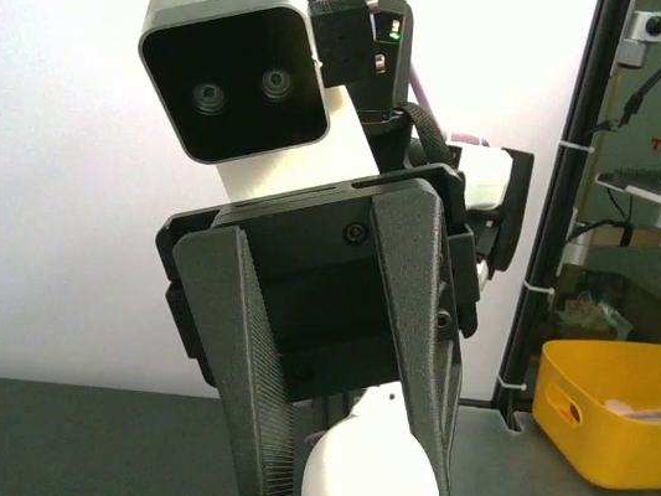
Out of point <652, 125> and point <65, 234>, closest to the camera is point <65, 234>.
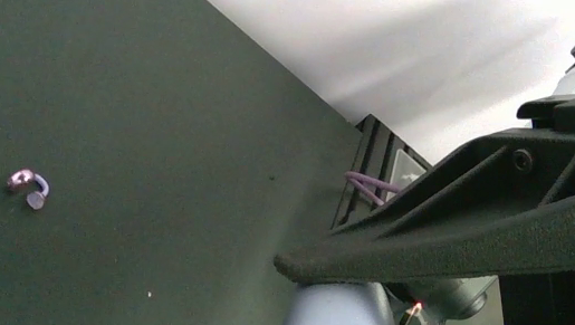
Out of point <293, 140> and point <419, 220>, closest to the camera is point <419, 220>.
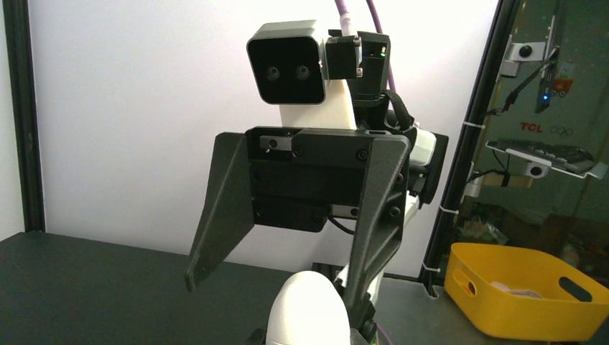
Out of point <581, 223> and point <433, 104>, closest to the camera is point <433, 104>.
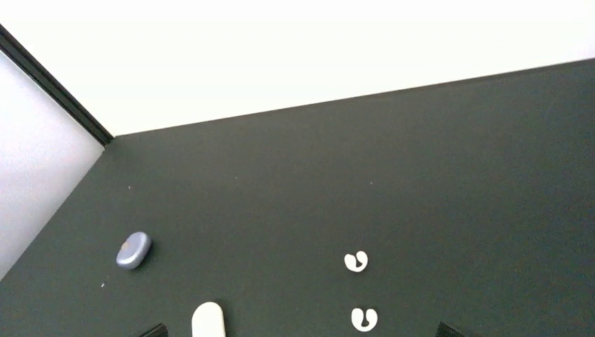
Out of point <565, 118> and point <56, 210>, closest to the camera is point <565, 118>.
